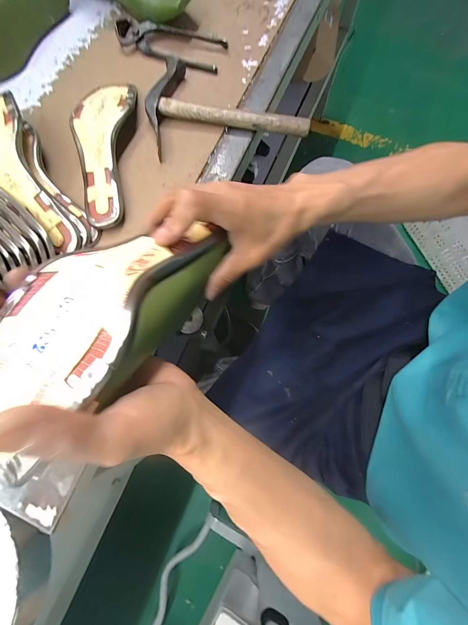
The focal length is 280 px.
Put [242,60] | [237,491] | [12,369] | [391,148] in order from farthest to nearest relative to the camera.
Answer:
1. [391,148]
2. [242,60]
3. [237,491]
4. [12,369]

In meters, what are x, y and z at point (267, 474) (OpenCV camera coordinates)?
(0.025, 0.121, 0.208)

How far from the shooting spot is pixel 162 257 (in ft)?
0.67

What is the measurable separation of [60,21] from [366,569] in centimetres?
81.9

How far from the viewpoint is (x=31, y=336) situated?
152mm

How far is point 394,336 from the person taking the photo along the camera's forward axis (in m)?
0.39

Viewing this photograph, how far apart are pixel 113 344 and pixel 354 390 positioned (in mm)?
373

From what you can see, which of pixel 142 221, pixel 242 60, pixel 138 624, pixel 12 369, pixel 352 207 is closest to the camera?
pixel 12 369

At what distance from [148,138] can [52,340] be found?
35.4cm

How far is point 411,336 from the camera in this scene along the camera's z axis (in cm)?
39.0

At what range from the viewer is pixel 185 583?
92.3 centimetres

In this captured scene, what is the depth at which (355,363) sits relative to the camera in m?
0.41

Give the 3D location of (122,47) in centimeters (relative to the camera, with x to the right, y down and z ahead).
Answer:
(-17.7, -41.8, 43.9)

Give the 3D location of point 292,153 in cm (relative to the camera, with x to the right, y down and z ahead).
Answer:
(17.3, -46.9, 82.3)

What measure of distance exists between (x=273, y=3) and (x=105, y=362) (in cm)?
66.1

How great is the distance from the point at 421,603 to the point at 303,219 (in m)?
0.28

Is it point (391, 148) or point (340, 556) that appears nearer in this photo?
point (340, 556)

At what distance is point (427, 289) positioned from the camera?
0.37 metres

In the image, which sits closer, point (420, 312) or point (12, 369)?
point (12, 369)

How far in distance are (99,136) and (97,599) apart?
1.38m

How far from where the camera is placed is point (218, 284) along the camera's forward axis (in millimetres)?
254

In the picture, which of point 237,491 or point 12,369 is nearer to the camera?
point 12,369

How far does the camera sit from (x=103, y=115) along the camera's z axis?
1.213 ft
